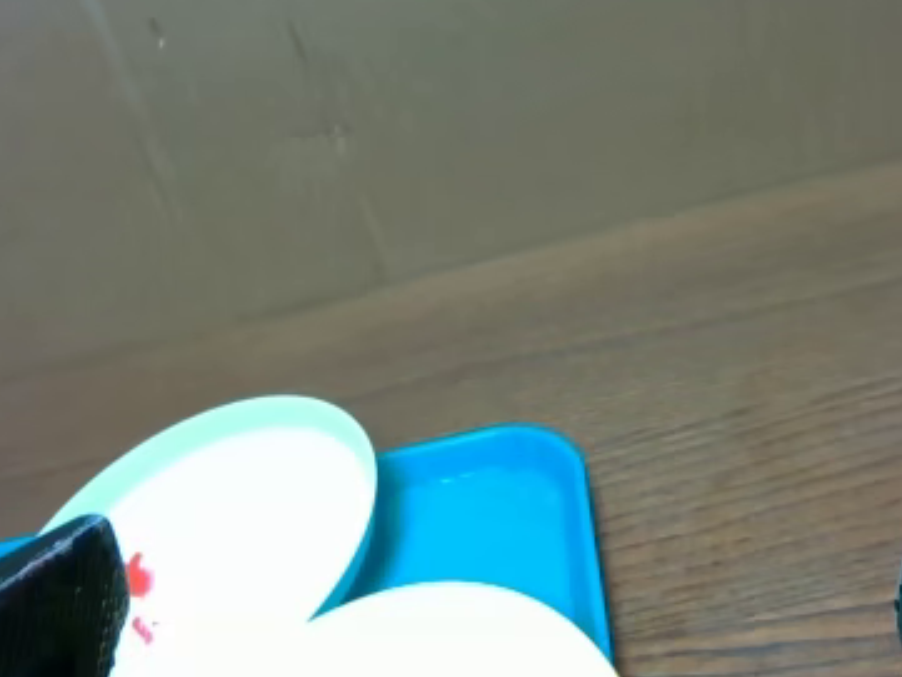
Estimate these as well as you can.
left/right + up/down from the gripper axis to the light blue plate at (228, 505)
0.147 metres to the left; 0.217 metres down
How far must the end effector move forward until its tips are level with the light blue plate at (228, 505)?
0.257 metres
